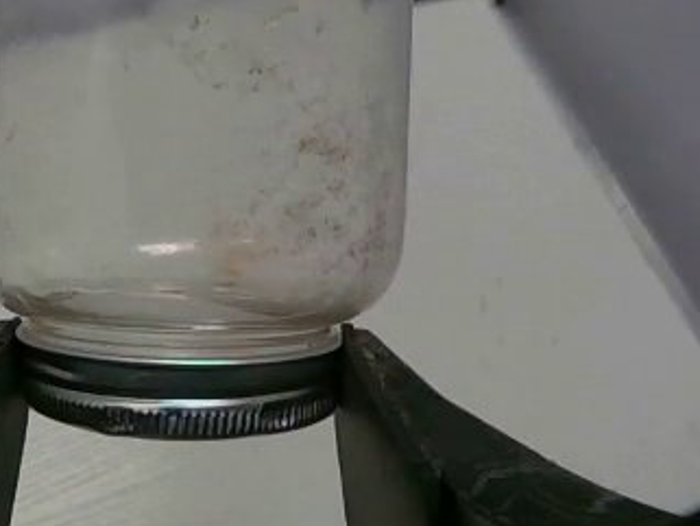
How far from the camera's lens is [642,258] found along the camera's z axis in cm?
71.1

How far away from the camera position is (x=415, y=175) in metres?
0.66

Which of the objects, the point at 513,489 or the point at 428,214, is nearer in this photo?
the point at 513,489

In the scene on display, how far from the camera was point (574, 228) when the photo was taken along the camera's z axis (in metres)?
0.70

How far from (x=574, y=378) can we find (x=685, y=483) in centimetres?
10.4

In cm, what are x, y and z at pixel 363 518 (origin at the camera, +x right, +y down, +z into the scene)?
(0.2, 3.5, 12.0)

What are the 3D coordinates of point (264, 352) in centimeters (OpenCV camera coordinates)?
(-1.3, 1.4, 13.1)

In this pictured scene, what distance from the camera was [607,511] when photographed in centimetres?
7.4

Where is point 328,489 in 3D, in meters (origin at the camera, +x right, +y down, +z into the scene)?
(-0.014, 0.138, 0.529)

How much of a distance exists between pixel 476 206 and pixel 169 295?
1.810 feet

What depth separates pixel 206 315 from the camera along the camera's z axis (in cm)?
13.1

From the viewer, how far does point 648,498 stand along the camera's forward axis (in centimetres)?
62.3

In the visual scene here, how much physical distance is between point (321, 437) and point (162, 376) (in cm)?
42.8

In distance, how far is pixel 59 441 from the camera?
18.60 inches

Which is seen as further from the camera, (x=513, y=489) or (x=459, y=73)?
(x=459, y=73)

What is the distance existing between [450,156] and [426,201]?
50 mm

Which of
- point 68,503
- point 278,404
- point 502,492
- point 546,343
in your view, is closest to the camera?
point 502,492

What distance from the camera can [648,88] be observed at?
737 mm

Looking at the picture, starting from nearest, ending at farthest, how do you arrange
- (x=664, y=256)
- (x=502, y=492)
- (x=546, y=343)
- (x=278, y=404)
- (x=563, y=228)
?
(x=502, y=492), (x=278, y=404), (x=546, y=343), (x=563, y=228), (x=664, y=256)

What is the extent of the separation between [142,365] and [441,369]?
1.588 feet

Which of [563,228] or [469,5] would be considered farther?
[469,5]

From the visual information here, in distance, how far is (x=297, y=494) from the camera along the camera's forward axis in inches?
20.47

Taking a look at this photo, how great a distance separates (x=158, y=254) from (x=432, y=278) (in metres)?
0.50
